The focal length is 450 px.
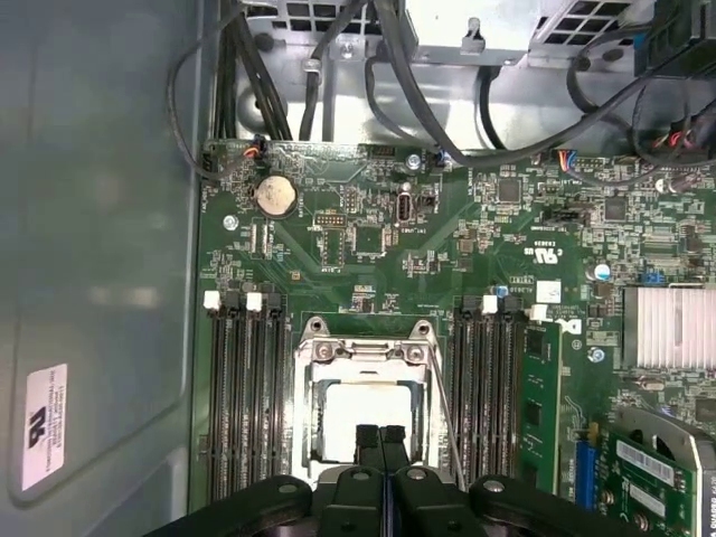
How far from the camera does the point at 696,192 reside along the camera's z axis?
0.238 metres

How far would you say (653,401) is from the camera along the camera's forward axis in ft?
0.768

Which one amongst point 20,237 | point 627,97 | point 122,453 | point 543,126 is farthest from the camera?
point 543,126

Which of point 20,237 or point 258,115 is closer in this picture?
point 20,237

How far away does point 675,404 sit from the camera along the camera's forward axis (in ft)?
0.769

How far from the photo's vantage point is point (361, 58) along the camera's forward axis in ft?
0.817

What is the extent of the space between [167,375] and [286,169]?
117mm

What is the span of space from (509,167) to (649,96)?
3.66 inches

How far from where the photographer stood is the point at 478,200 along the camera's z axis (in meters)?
0.235

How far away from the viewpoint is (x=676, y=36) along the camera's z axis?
0.171 metres

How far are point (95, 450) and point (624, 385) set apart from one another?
0.806 ft

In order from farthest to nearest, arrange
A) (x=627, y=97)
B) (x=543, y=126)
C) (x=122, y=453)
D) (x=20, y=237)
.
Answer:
1. (x=543, y=126)
2. (x=627, y=97)
3. (x=122, y=453)
4. (x=20, y=237)

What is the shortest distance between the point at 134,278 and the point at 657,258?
0.838ft

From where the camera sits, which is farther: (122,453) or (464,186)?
(464,186)

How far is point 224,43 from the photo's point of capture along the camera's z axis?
24.6 cm

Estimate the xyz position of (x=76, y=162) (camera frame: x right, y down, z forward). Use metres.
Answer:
(-0.081, -0.032, 0.128)

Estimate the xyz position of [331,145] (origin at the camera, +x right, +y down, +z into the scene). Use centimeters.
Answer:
(-1.2, -6.7, 23.4)

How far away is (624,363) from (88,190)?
0.256m

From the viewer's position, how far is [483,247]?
0.234 meters

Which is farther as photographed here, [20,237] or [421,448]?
[421,448]

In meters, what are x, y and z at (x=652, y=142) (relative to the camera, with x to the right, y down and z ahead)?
(0.161, -0.071, 0.238)

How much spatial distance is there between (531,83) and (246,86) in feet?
0.531

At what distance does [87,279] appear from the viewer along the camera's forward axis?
136 millimetres
